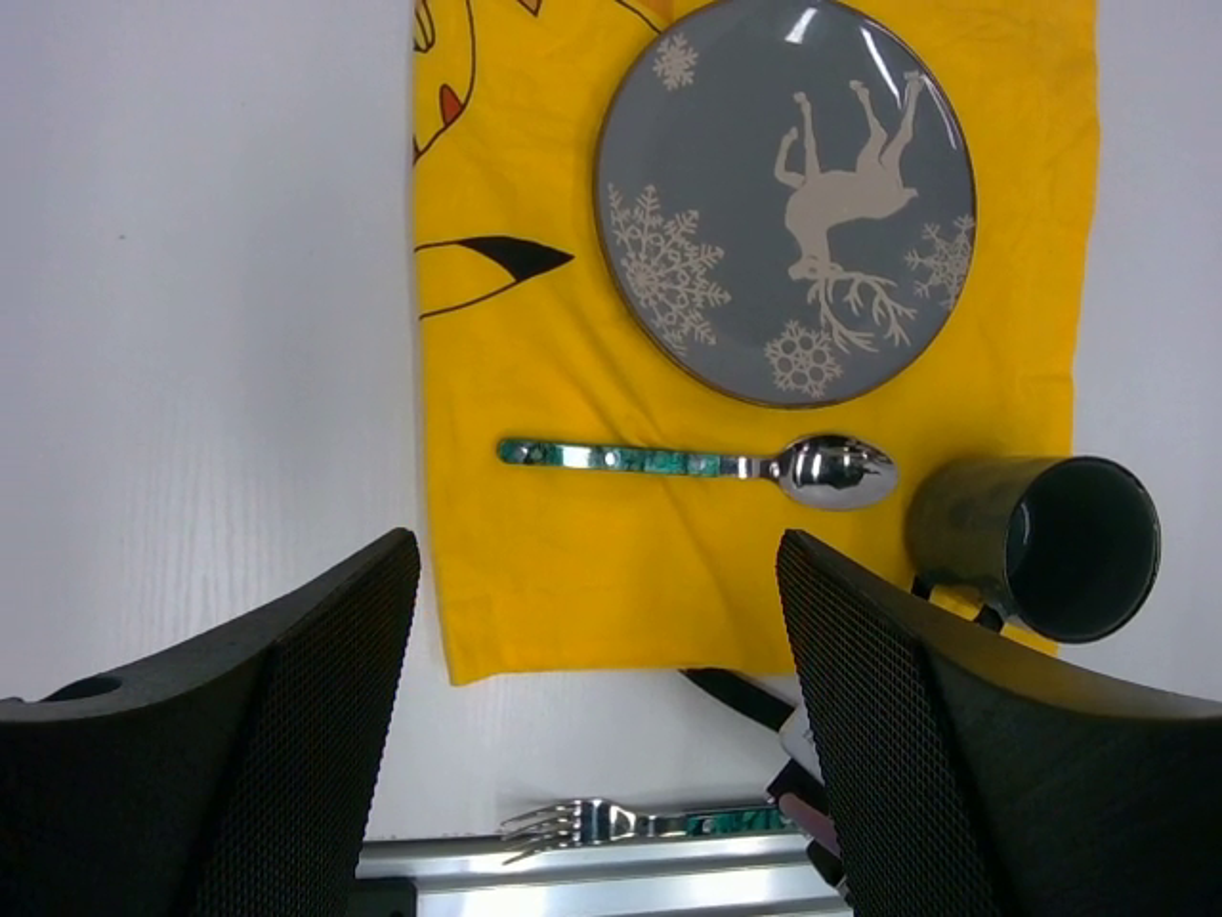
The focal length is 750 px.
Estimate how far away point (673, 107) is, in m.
0.378
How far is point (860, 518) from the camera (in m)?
0.420
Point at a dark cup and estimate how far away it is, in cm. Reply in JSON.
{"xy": [1051, 535], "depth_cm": 42.2}
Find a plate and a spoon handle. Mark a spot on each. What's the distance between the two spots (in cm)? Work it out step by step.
Plate: at (787, 195), depth ≈ 39.9 cm
Spoon handle: at (638, 459), depth ≈ 38.6 cm
Offset in the image plane ≈ 16.2 cm
Depth offset = 39.9 − 38.6 = 1.3 cm
Distance = √(offset in the image plane² + depth offset²) = √(16.2² + 1.3²) = 16.3 cm
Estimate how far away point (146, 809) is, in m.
0.063
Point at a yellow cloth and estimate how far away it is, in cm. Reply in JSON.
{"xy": [566, 568], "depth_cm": 38.4}
